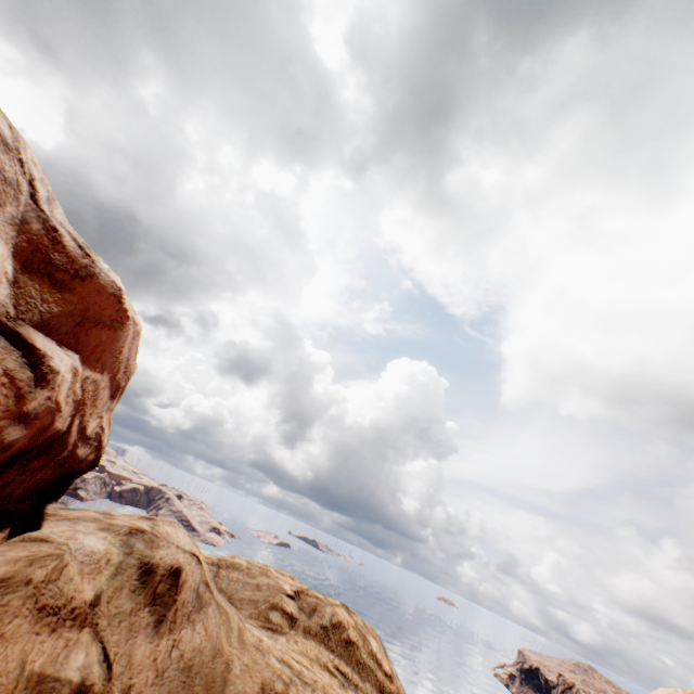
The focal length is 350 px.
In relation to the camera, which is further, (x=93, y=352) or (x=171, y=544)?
(x=171, y=544)

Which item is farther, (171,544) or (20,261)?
(171,544)

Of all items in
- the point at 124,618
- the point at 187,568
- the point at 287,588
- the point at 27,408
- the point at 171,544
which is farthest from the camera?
the point at 287,588

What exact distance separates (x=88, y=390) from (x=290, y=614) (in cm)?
629

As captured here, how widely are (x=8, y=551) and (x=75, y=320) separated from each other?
2716 millimetres

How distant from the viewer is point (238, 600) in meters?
7.65

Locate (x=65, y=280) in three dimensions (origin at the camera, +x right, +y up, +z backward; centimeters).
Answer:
(-377, 89, -465)

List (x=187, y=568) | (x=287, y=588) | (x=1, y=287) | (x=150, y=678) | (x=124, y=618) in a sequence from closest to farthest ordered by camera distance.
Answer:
1. (x=1, y=287)
2. (x=150, y=678)
3. (x=124, y=618)
4. (x=187, y=568)
5. (x=287, y=588)

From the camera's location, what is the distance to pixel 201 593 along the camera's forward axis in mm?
5500

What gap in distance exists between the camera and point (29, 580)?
3336 mm

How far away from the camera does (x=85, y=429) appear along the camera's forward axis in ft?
16.3

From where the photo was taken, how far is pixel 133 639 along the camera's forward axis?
4254 millimetres

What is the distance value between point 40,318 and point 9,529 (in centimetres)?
239

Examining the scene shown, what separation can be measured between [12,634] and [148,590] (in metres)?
2.15

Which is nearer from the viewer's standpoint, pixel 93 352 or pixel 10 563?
pixel 10 563

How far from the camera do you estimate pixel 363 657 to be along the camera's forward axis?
727 cm

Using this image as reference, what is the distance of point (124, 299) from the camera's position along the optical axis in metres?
5.65

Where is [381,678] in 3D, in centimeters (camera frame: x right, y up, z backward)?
(69, -673, -705)

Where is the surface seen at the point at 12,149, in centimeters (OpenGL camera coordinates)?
(-391, 231, -406)

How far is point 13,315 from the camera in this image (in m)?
3.81

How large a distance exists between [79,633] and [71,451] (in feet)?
6.92

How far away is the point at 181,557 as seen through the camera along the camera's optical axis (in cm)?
575

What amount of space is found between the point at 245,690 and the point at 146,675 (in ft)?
4.03
